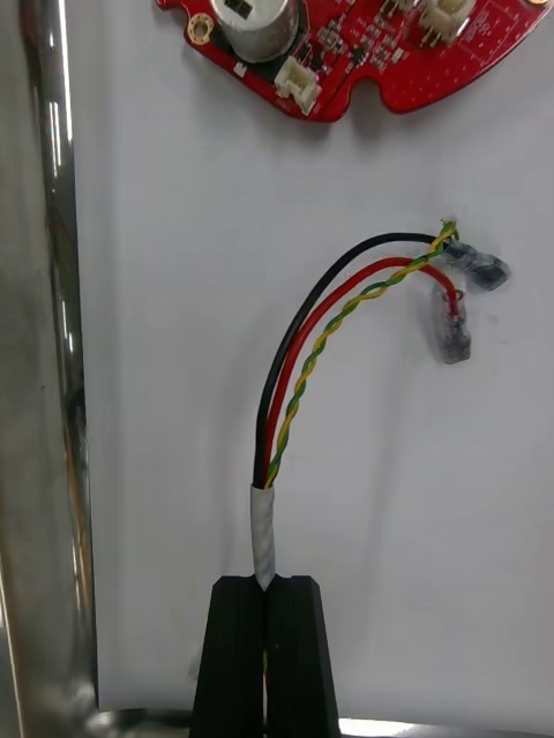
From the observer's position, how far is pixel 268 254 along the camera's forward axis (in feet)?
0.392

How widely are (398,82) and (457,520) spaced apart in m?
0.123

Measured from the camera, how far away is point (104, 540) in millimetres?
149

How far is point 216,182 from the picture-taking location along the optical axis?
0.375ft

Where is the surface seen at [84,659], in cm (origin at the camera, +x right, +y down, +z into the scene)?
(-6.5, 10.4, 16.1)

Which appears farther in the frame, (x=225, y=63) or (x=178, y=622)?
(x=178, y=622)

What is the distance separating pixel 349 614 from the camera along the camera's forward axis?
0.156 metres

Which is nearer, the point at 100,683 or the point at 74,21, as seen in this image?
the point at 74,21

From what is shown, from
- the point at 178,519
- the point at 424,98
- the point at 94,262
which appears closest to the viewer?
the point at 424,98

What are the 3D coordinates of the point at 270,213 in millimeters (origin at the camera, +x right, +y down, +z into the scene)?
(1, -40, 116)

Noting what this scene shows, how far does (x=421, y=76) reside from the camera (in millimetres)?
94

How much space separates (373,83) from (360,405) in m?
0.080

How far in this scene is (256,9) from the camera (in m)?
0.082

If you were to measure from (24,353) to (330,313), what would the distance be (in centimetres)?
7.9

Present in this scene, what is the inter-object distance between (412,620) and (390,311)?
11.0cm

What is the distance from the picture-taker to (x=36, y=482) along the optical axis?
0.125m

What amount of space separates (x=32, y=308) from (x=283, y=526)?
0.097m

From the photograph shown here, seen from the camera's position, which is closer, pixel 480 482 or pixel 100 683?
pixel 480 482

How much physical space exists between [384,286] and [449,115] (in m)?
0.043

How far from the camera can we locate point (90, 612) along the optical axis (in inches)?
6.20

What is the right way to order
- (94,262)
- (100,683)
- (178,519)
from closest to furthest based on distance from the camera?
1. (94,262)
2. (178,519)
3. (100,683)

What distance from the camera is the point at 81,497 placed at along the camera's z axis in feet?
0.467

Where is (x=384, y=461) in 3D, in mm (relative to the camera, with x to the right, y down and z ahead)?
(36, 28, 137)
